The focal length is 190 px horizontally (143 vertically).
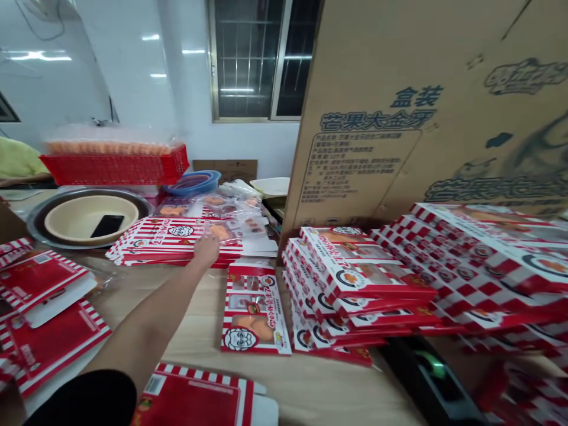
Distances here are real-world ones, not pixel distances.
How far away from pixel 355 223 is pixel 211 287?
1.381 feet

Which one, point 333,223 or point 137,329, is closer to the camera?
point 137,329

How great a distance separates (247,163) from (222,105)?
0.758 metres

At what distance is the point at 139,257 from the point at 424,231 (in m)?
0.627

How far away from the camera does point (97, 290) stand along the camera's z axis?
1.207 feet

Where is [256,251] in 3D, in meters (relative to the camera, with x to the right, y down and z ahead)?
(-0.085, 0.158, 0.574)

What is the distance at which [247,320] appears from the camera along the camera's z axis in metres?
0.387

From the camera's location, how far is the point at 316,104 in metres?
0.304

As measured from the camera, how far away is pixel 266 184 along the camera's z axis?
97.4cm

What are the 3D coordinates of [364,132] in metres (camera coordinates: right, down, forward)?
(0.127, -0.176, 0.354)

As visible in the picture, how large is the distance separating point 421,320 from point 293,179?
341 millimetres

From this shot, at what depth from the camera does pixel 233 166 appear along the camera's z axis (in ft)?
6.363

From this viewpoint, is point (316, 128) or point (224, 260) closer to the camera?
point (316, 128)

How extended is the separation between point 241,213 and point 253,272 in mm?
303

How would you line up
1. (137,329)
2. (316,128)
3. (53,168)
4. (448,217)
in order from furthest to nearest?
(53,168)
(448,217)
(316,128)
(137,329)

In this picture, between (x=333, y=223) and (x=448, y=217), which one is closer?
(x=448, y=217)

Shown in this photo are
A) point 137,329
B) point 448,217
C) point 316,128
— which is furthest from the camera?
point 448,217

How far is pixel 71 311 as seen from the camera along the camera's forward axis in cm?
29.2

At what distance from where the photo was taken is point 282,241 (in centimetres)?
50.2

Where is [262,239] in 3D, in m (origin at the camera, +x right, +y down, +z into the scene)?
(-0.071, 0.117, 0.620)

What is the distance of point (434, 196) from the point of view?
508 mm

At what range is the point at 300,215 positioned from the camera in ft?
1.491

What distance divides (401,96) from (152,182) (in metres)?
0.733
